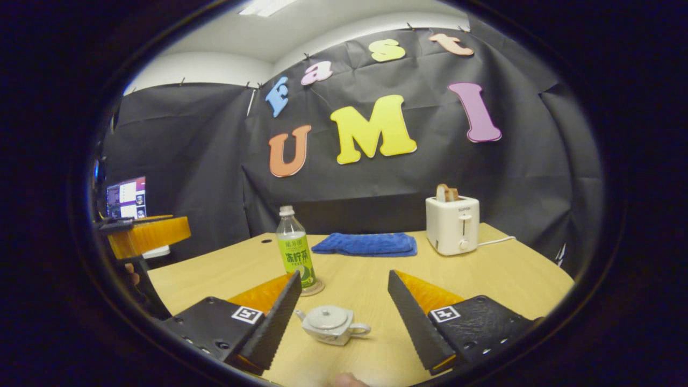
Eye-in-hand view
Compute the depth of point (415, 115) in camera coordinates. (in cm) 55.6 centimeters
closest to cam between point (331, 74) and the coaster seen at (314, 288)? The coaster seen at (314, 288)
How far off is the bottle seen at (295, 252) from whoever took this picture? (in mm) 303 millimeters
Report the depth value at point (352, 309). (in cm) 24.0 centimeters
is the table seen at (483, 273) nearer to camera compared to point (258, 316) No
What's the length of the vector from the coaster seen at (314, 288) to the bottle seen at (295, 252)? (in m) 0.109 meters
